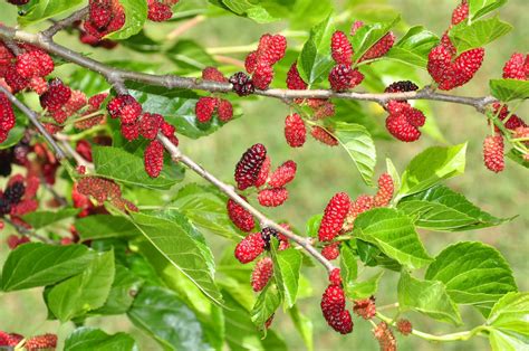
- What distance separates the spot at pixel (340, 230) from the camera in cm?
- approximately 52.7cm
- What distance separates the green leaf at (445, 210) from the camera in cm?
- approximately 52.0cm
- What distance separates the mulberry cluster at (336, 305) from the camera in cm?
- approximately 50.0cm
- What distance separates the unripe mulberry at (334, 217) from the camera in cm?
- approximately 51.6cm
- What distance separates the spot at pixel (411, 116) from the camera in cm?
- approximately 52.8cm
